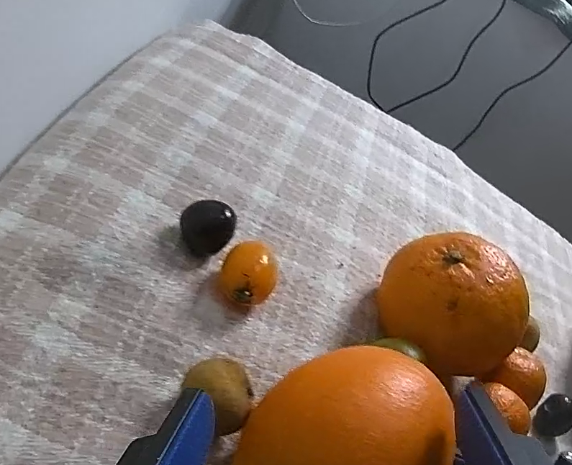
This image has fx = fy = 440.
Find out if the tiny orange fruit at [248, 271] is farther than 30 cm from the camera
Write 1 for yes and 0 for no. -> 0
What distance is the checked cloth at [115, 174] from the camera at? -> 19.7 cm
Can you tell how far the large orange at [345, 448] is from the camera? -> 10.0 cm
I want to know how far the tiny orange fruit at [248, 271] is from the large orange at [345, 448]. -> 8.7 cm
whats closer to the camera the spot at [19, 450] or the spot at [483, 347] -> the spot at [19, 450]
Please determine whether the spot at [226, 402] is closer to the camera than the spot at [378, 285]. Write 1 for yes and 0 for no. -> 1
